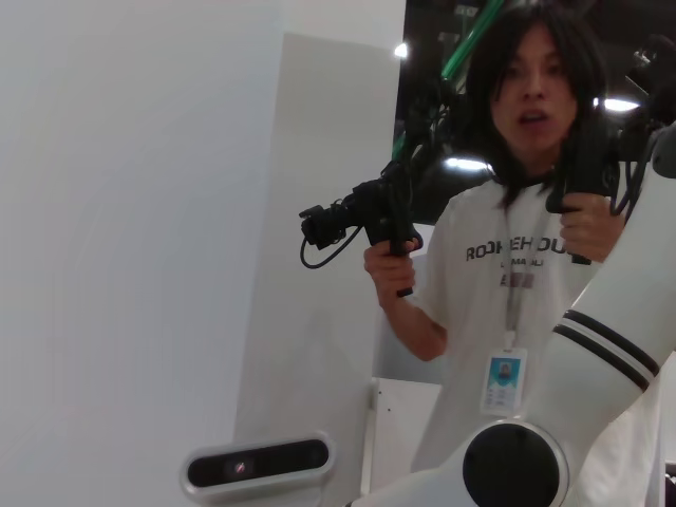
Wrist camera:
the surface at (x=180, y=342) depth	804 mm
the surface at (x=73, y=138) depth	824 mm
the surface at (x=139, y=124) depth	850 mm
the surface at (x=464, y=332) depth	1166 mm
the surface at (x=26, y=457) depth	736 mm
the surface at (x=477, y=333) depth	1144 mm
